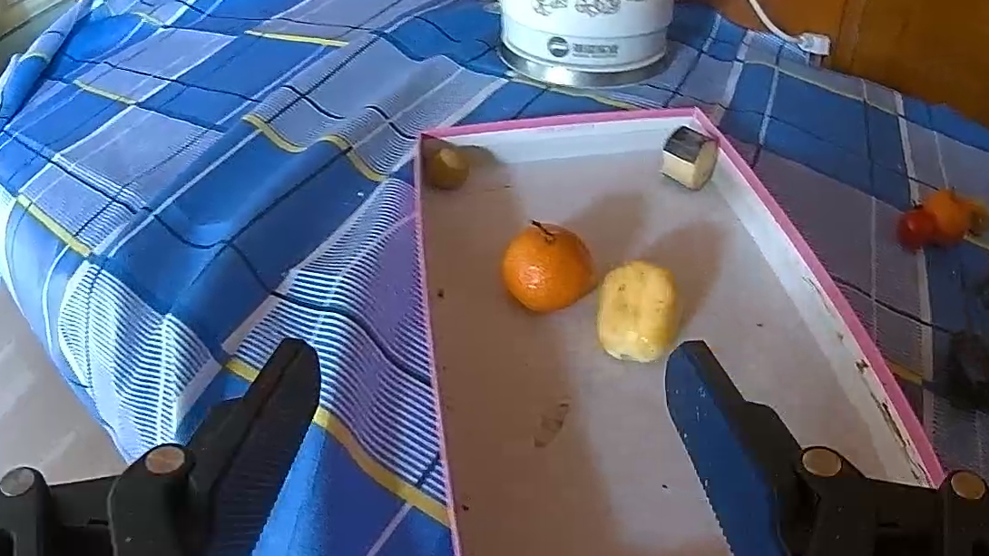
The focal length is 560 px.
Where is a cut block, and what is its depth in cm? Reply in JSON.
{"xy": [690, 157], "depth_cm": 31.4}
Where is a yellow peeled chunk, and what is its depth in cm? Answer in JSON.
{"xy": [638, 311], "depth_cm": 22.9}
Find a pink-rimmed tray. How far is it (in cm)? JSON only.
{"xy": [568, 542], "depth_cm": 17.4}
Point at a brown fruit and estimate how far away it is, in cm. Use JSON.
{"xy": [445, 166], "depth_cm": 32.5}
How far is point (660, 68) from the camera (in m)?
0.461
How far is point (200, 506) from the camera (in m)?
0.062
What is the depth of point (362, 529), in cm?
17.8
